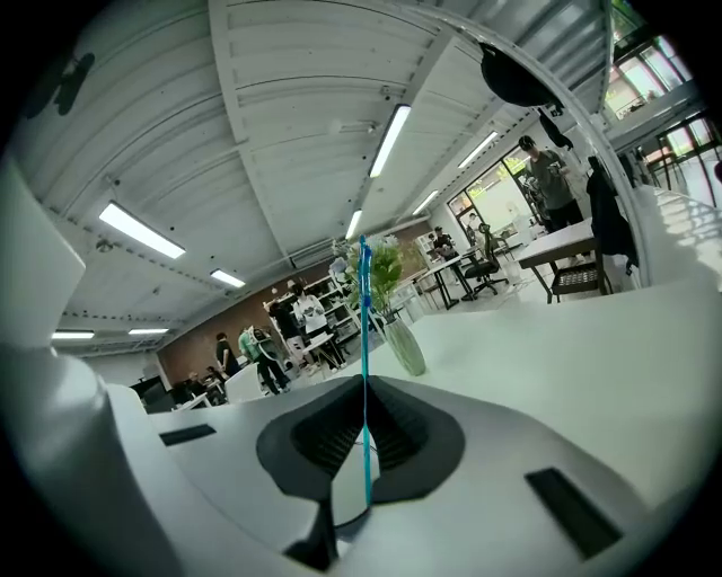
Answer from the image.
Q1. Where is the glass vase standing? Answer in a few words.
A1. On the white table

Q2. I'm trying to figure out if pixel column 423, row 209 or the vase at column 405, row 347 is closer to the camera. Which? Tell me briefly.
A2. The closer one is the vase at column 405, row 347.

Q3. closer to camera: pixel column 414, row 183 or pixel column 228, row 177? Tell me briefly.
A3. Pixel column 228, row 177 is nearer.

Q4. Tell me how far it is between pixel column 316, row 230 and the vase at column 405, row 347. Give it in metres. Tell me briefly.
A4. approx 5.82 m

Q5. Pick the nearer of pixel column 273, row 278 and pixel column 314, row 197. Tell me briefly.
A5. Pixel column 314, row 197 is closer to the camera.

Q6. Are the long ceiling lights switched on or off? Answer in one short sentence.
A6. The ceiling lights are switched on.

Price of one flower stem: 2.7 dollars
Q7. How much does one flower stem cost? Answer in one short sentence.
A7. One flower stem costs 2.7 dollars.

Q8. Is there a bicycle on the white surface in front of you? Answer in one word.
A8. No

